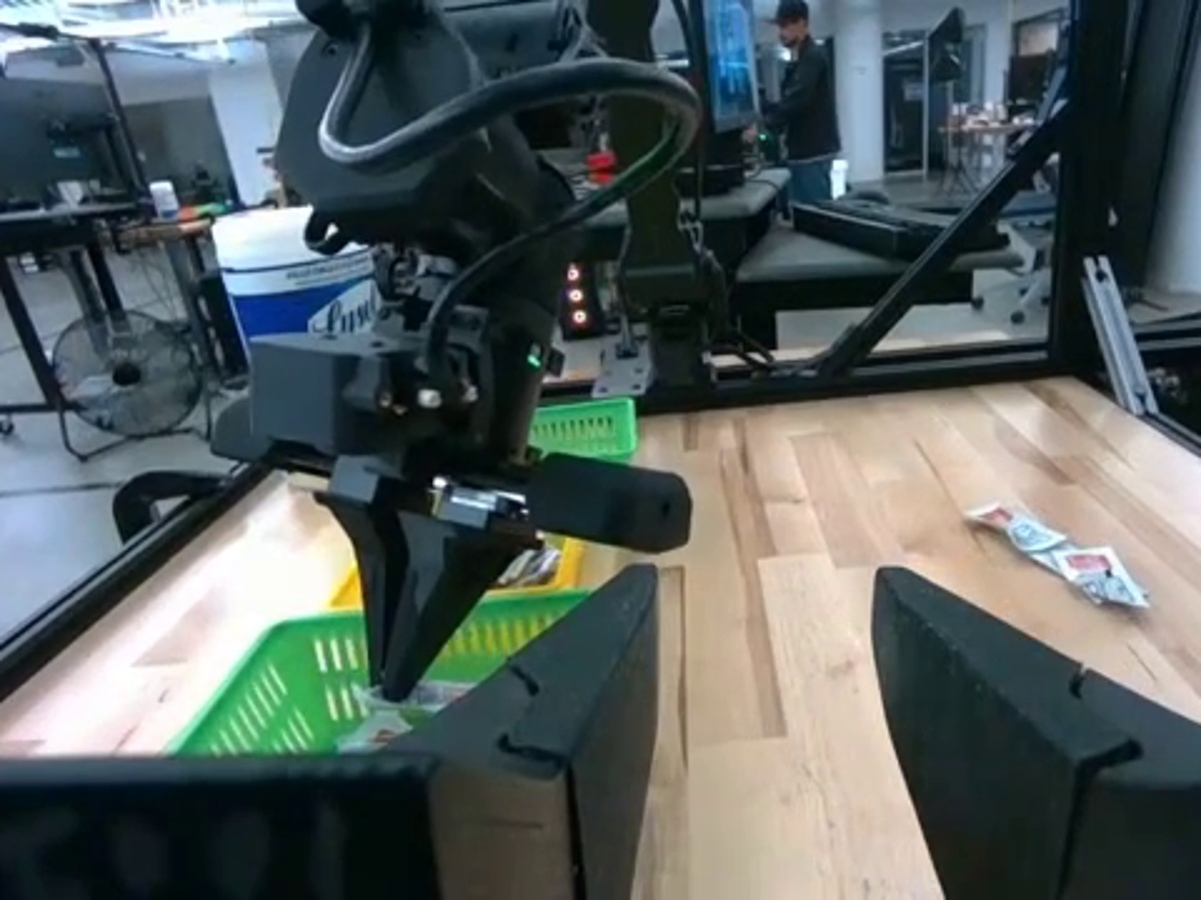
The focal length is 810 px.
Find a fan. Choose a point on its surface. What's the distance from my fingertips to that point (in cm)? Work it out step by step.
Where the fingertips would meet: at (771, 600), depth: about 11.0 cm
Fan: at (128, 378), depth: about 334.7 cm
Ahead = object depth - fingertip depth = 334.7 - 11.0 = 323.7 cm
Right of the fingertips: about -237.3 cm
Down from the fingertips: about -35.2 cm
Straight-line distance = sqrt(ahead^2 + right^2 + down^2) = sqrt(323.7^2 + (-237.3)^2 + (-35.2)^2) = 402.9 cm
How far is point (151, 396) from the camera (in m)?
3.37
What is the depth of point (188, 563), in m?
0.59
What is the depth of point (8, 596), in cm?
221.6
